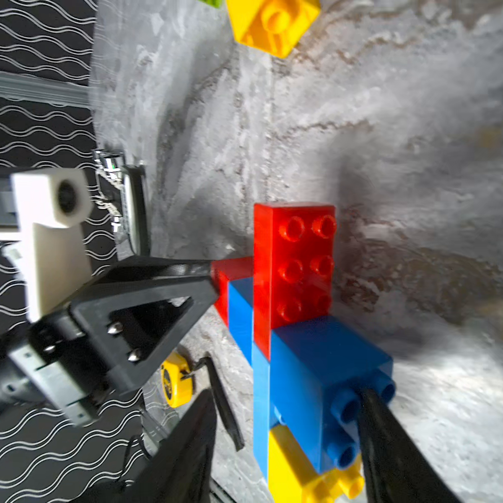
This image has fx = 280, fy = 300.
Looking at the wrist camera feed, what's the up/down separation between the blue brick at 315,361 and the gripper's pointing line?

up 0.008 metres

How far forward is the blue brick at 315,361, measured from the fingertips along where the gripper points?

0.010 metres

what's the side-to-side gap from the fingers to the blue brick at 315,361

right 0.009 metres

